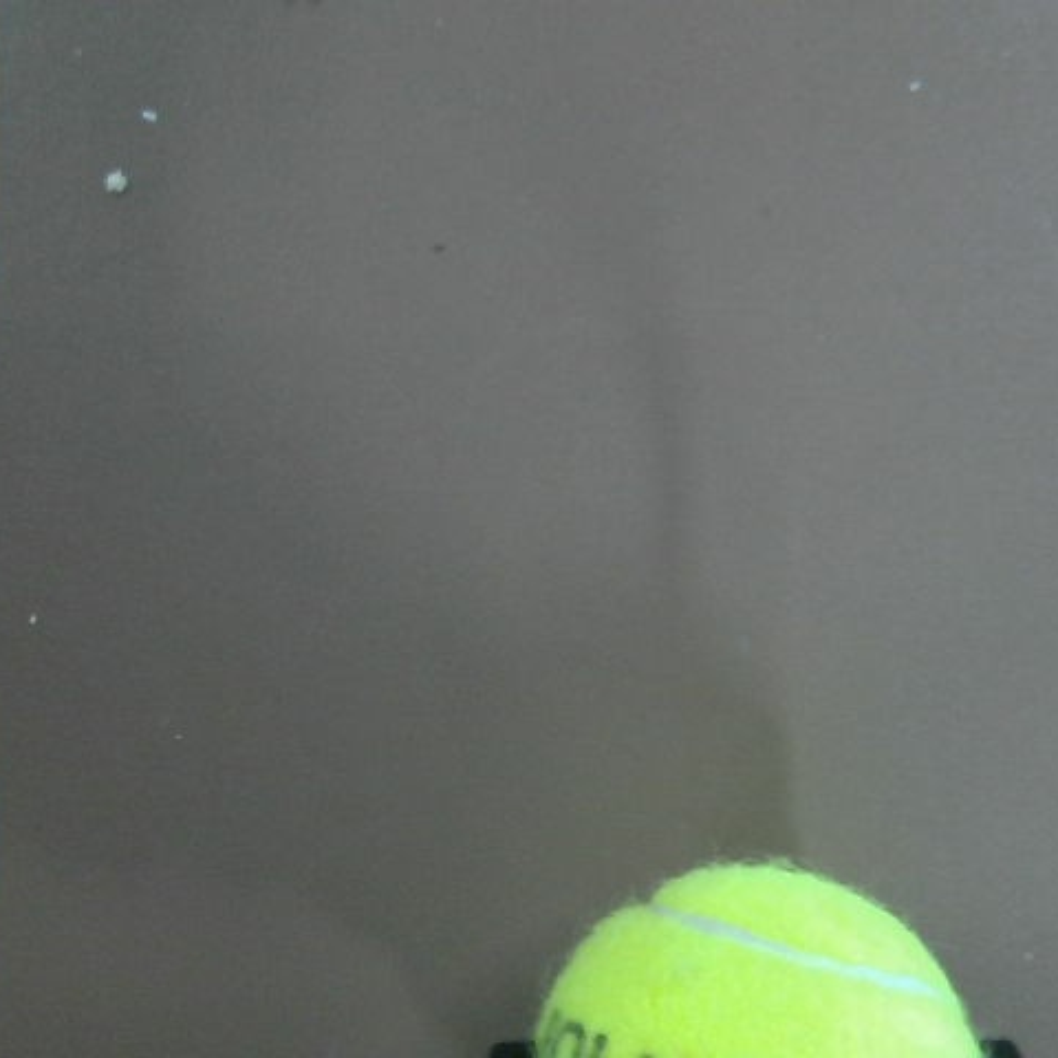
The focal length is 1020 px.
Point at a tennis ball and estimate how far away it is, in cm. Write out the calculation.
Location: (752, 959)
Endpoints: (571, 959), (933, 959)
Apparent size = 933 - 571 = 362 px
Physical size ≈ 5.3 cm
Distance from the camera = focal length * physical size / apparent size = 1020 * 5.3 / 362 = 14.9 cm
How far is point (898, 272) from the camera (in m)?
0.19
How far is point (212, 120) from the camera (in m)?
0.18
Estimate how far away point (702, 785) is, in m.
0.19
